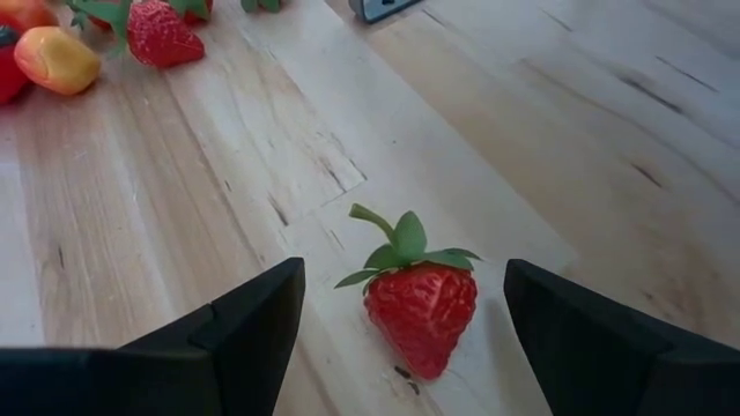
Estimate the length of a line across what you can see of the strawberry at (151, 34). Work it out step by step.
Real span ≈ 2.9 cm
Endpoints: (129, 40), (187, 26)
Apparent span = √((187 - 129)² + (40 - 26)²) = 60 px
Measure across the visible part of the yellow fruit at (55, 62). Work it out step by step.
Real span ≈ 2.9 cm
Endpoints: (40, 85), (73, 36)
Apparent span = √((73 - 40)² + (85 - 36)²) = 59 px
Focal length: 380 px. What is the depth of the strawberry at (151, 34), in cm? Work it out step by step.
Distance = focal length · real span / apparent span = 380 · 2.9 / 60 = 18.4 cm
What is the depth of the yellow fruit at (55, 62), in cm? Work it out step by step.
Distance = focal length · real span / apparent span = 380 · 2.9 / 59 = 18.7 cm
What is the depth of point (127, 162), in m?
0.171
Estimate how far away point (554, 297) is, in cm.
7.9
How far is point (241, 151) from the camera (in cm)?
16.7
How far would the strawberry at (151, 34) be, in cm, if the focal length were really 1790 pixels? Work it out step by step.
Distance = focal length · real span / apparent span = 1790 · 2.9 / 60 = 86.5 cm
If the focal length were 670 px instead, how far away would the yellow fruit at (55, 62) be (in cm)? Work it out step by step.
Distance = focal length · real span / apparent span = 670 · 2.9 / 59 = 32.9 cm
